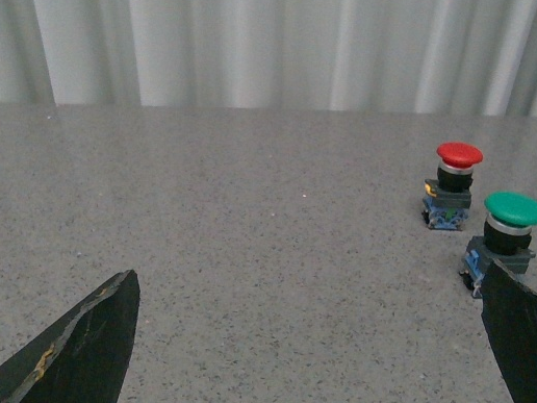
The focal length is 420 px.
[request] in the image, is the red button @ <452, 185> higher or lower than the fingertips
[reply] Higher.
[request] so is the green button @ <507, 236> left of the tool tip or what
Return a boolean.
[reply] False
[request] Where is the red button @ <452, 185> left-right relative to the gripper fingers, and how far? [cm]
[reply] Right: 15.6 centimetres.
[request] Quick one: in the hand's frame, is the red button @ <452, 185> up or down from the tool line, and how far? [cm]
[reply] Down: 10.8 centimetres.
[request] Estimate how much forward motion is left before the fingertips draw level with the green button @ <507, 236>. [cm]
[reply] Approximately 14.9 centimetres.
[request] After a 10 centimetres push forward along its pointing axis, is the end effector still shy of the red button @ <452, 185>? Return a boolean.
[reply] True
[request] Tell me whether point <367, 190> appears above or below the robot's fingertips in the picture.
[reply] Above.
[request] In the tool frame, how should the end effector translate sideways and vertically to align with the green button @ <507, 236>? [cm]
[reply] Right: 15.5 centimetres, then down: 9.6 centimetres.
